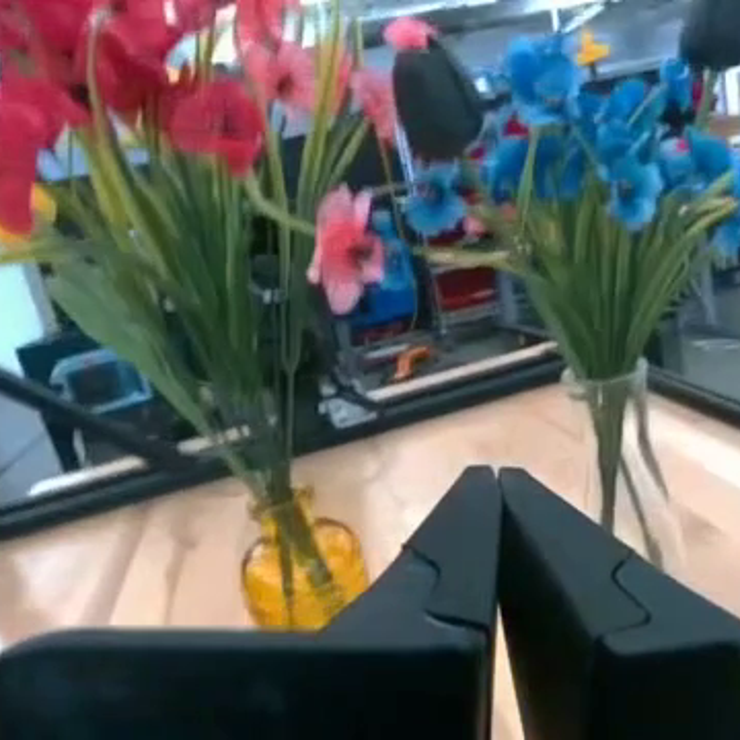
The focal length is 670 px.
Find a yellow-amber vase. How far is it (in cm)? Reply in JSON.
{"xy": [327, 586], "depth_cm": 32.4}
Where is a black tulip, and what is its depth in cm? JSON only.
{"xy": [436, 95], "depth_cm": 25.2}
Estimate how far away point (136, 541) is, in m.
0.626
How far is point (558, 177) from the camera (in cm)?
31.7
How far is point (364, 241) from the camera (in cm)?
21.4
